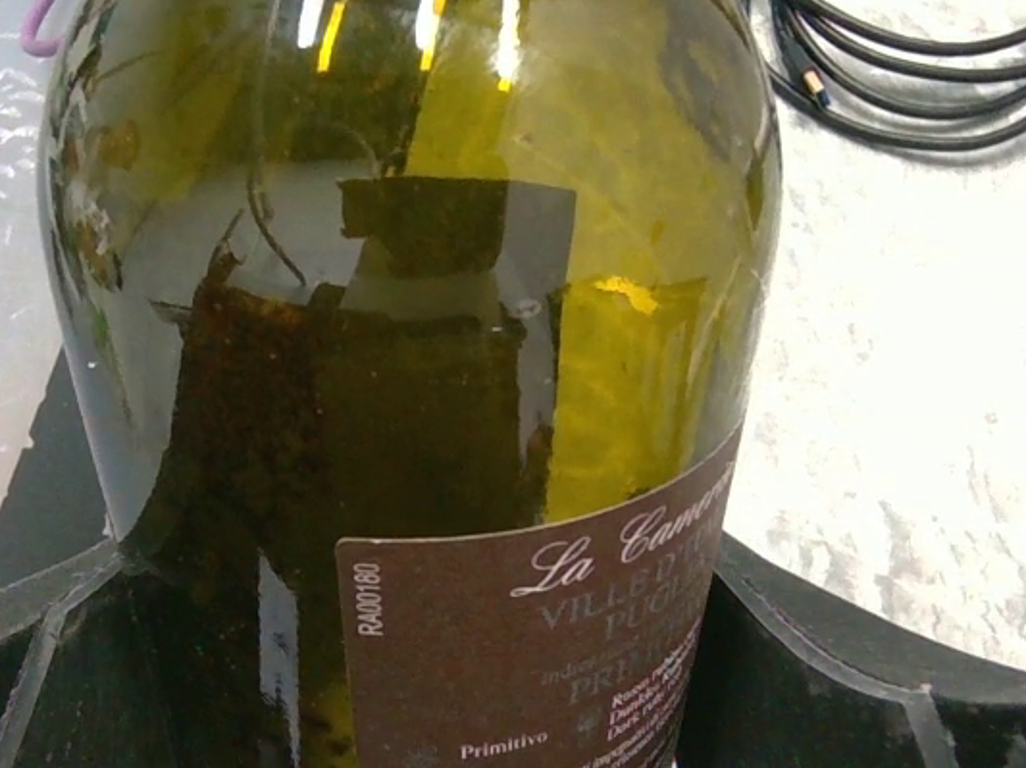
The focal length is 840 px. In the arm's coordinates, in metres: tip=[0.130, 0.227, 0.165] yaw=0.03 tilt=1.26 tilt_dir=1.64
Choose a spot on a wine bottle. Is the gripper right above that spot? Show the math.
Wine bottle: at (407, 166)
Spot straight below the gripper: (433, 516)
Gap right in the image: about 0.012 m (measured in the arm's xy plane; from this camera angle, the point appears left of the landing spot)
Gap up in the image: about 0.001 m
Image right, in the arm's axes = (cos(yaw), sin(yaw)) = (cos(0.03), sin(0.03)) = (1.000, 0.030)
Image up, in the arm's axes = (-sin(yaw), cos(yaw)) = (-0.030, 1.000)
Move = gap right * image right + gap up * image up = 0.012 * (1.000, 0.030) + 0.001 * (-0.030, 1.000) = (0.012, 0.001) m
Goal = tip + move = (0.130, 0.227) + (0.012, 0.001) = (0.142, 0.228) m
Distance to move = sqrt(0.012^2 + 0.001^2) = 0.012 m
Lined up (within 0.02 m)? 0.012 < 0.02, so yes
